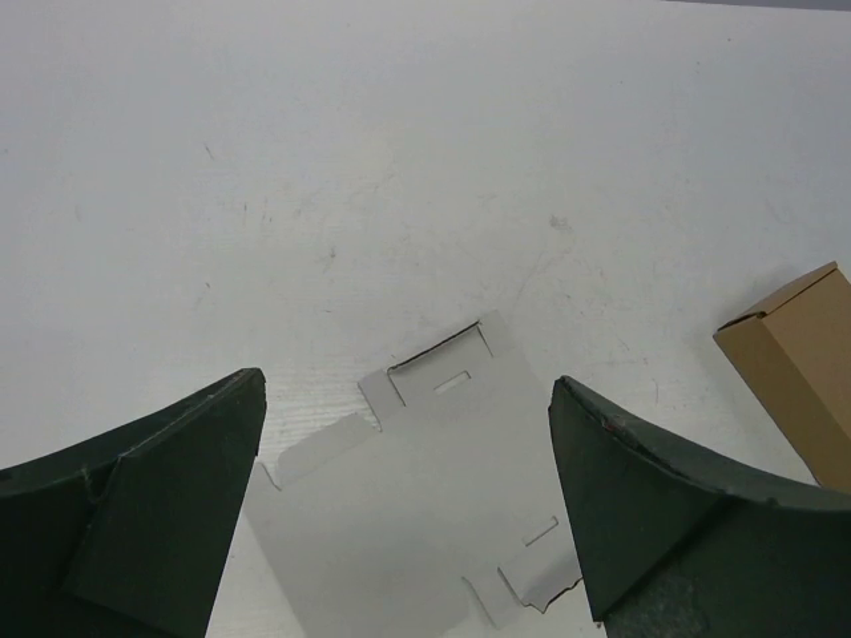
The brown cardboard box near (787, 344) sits 37 cm from the gripper's fingertips.
